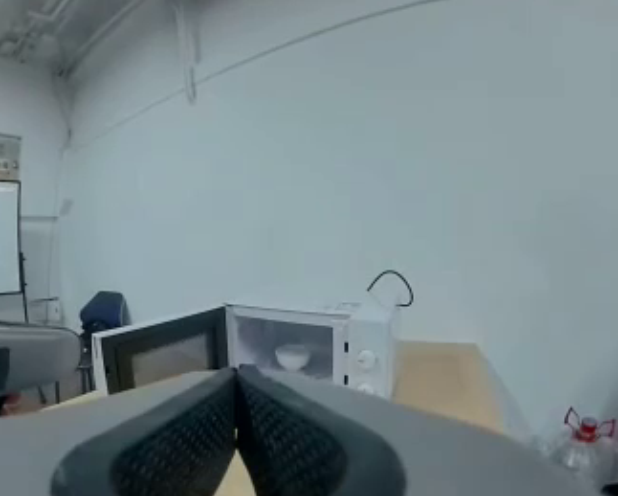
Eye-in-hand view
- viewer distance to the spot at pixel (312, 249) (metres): 1.2
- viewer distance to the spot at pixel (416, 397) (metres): 0.7
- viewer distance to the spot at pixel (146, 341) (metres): 0.5
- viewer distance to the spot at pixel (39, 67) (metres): 1.6
